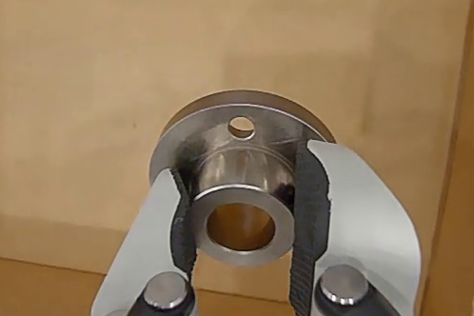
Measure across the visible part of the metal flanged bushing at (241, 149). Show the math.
Actual size ≈ 4.8 cm
Opposite edges: (202, 250), (264, 93)
Size in pixels = sqrt((264 - 202)^2 + (250 - 93)^2) = 169 px
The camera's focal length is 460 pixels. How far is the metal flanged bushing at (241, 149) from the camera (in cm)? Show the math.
Distance from the camera = focal length * actual size / size in pixels = 460 * 4.8 / 169 = 13.1 cm
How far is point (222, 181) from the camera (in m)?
0.120
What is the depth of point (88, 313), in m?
0.204
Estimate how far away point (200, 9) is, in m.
0.214
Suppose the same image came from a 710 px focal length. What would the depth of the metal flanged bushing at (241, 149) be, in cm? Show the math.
Distance from the camera = focal length * actual size / size in pixels = 710 * 4.8 / 169 = 20.2 cm
